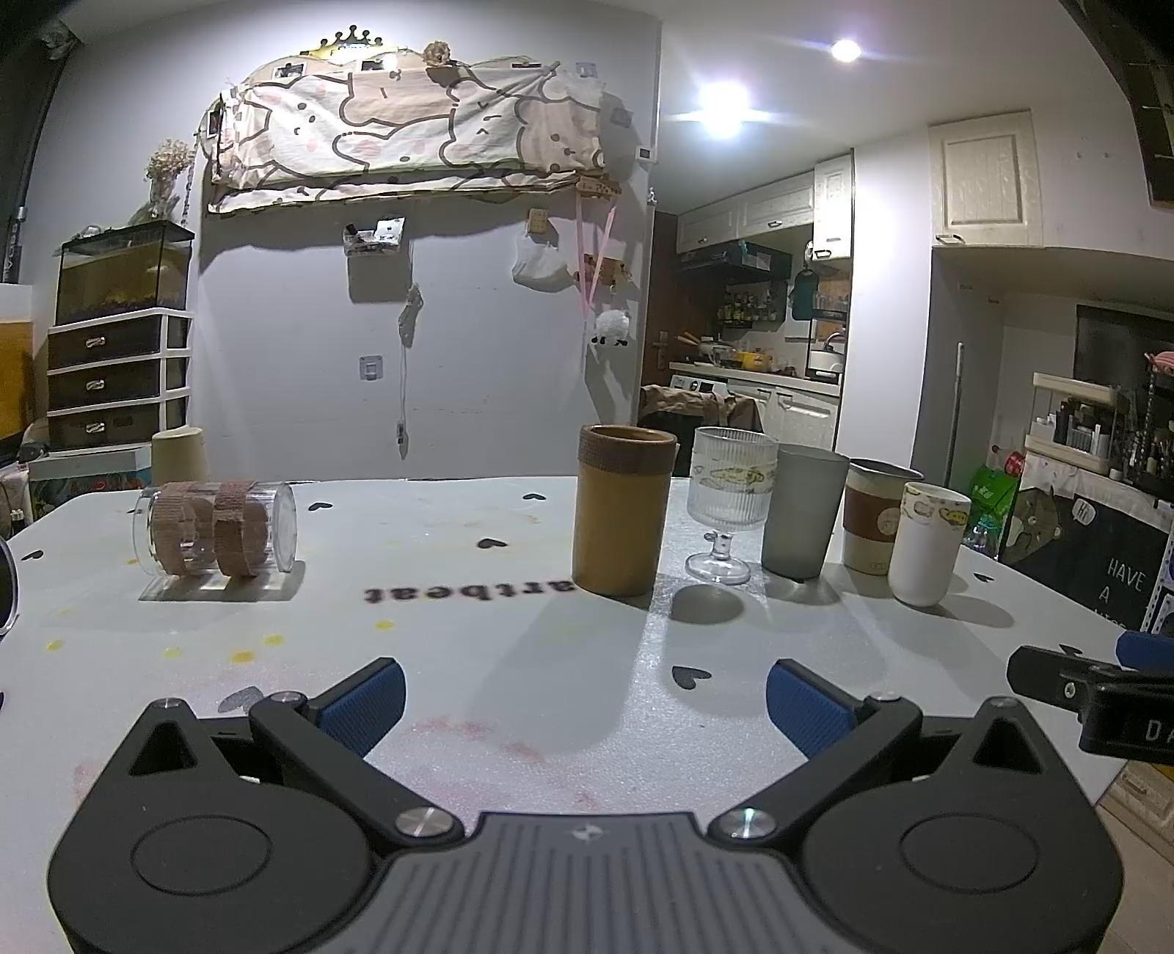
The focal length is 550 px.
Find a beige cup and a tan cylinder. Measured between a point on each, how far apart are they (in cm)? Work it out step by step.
Beige cup: at (874, 485), depth ≈ 45.9 cm
Tan cylinder: at (625, 465), depth ≈ 37.8 cm
Difference in the image plane ≈ 24.1 cm
Depth difference = 45.9 - 37.8 = 8.1 cm
Straight-line distance = √(difference in the image plane² + depth difference²) = √(24.1² + 8.1²) = 25.4 cm
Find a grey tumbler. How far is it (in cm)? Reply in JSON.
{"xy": [808, 481], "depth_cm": 44.0}
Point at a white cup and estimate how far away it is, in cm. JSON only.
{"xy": [935, 514], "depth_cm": 38.4}
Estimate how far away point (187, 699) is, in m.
0.23
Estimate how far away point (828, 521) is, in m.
0.45
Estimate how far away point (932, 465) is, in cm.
166.9
